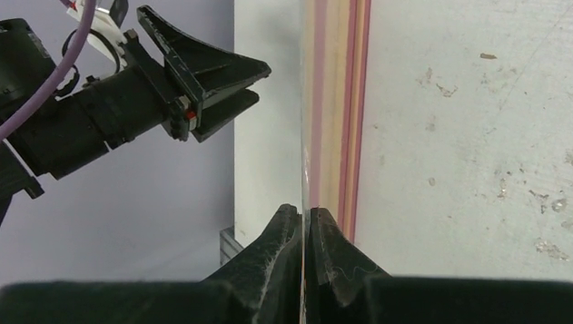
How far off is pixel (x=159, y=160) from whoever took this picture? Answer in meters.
approx. 0.616 m
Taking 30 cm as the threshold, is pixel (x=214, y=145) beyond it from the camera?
yes
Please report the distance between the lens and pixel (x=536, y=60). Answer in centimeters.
approx. 24.6 cm
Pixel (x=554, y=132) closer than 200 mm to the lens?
no
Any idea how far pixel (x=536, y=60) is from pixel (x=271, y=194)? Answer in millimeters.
approx. 385 mm
